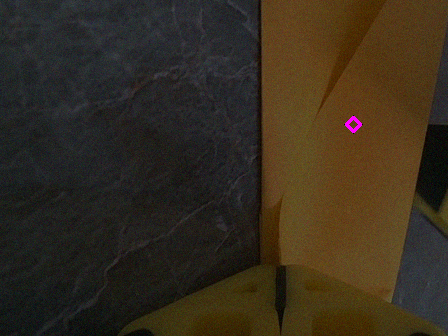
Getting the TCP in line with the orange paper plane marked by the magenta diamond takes 2 cm to the right and 3 cm up.
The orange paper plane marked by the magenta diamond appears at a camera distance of 11 cm.
